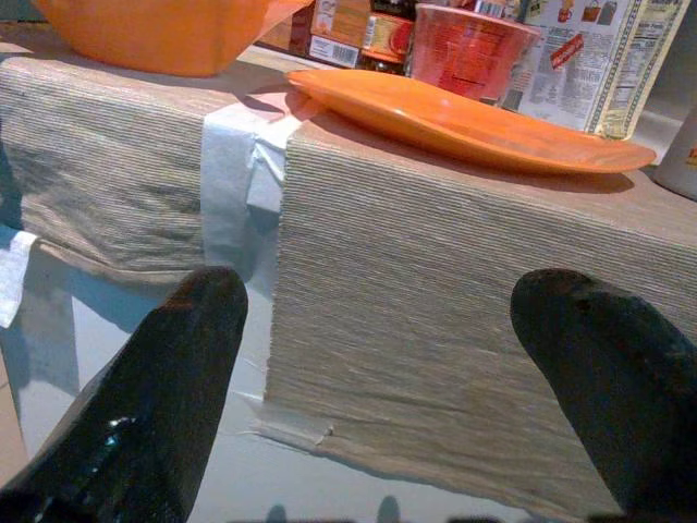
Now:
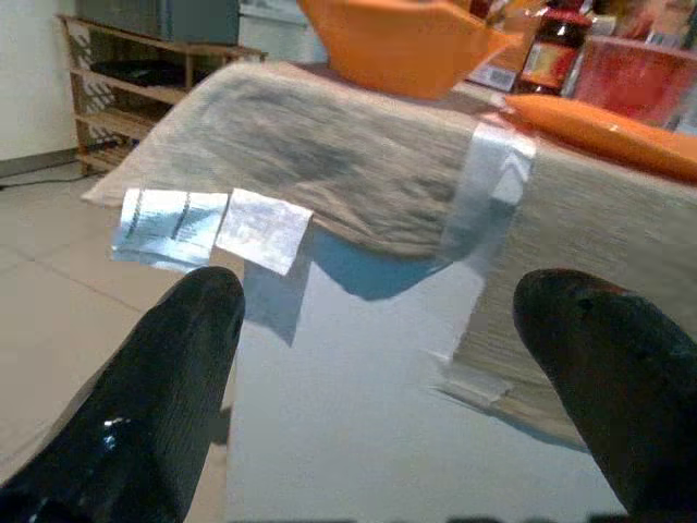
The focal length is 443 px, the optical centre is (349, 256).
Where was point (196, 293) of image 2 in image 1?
on the gripper
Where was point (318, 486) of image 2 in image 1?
out of view
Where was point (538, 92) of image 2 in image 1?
[379, 68]
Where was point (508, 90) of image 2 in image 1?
[350, 68]
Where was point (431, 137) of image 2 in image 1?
[153, 128]
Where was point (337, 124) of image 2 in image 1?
[22, 115]
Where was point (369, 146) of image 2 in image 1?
[75, 145]
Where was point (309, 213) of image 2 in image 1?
[32, 238]
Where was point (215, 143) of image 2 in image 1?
out of view
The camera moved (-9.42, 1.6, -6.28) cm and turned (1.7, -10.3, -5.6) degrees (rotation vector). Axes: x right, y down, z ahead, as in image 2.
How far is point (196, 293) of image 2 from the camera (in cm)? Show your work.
Match in image 1: it moves with the camera, so can't triangulate
Estimated depth ≈ 8.3 cm
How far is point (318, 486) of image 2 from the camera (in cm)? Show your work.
Match in image 1: out of view, so can't triangulate
Estimated depth ≈ 48.4 cm
